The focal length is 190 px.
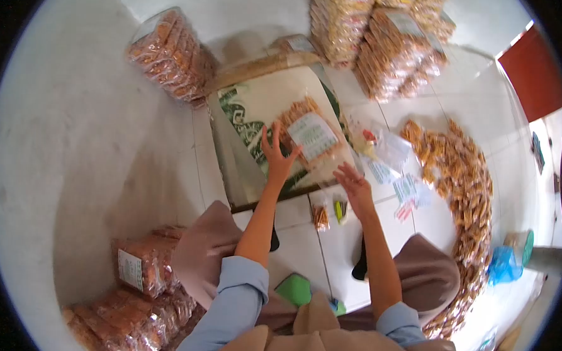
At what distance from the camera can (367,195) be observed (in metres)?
0.41

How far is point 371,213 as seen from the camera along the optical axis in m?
0.39

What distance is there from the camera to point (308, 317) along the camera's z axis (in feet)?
1.16

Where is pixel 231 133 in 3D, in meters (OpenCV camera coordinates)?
(-0.146, -0.123, 0.546)

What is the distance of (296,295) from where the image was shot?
493 mm

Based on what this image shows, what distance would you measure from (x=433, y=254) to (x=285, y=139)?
51.0 cm

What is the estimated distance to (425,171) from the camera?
0.64 metres

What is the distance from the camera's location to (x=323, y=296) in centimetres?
43.2

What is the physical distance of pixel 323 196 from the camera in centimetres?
67.1

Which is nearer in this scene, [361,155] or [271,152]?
[271,152]

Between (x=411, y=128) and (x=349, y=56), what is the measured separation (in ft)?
1.28

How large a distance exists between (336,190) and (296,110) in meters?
0.33

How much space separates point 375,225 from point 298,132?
11.43 inches

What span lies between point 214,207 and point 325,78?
0.50 metres

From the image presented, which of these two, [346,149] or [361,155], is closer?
[346,149]

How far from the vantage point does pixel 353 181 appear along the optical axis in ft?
1.45

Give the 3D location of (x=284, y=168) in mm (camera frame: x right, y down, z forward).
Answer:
(8, -16, 444)

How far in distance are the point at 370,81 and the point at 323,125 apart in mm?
364

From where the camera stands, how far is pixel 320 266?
641 mm

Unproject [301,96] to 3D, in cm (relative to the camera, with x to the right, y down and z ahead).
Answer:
(6.1, -23.1, 53.2)
